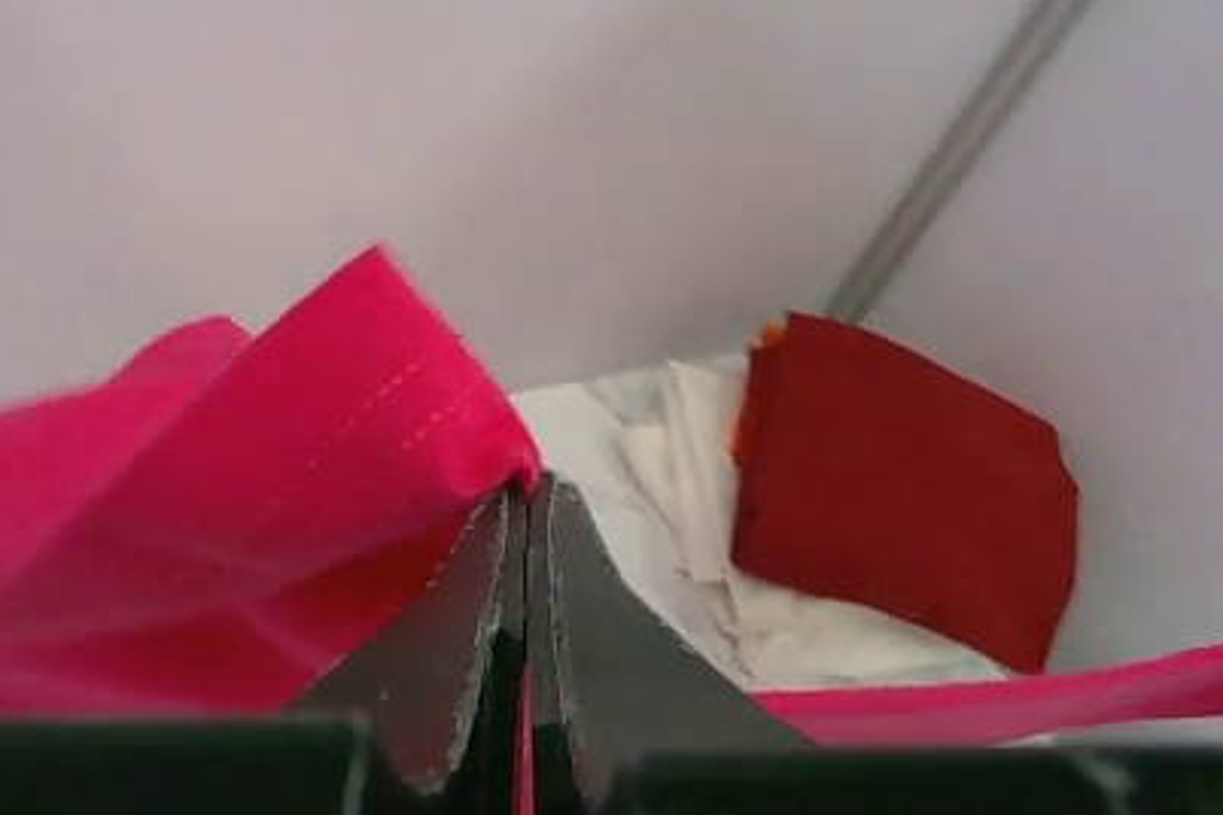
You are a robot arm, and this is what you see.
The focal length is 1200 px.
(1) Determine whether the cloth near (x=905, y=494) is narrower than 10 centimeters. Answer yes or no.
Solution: No.
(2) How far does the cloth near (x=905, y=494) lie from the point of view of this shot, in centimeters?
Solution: 82.5 centimeters.
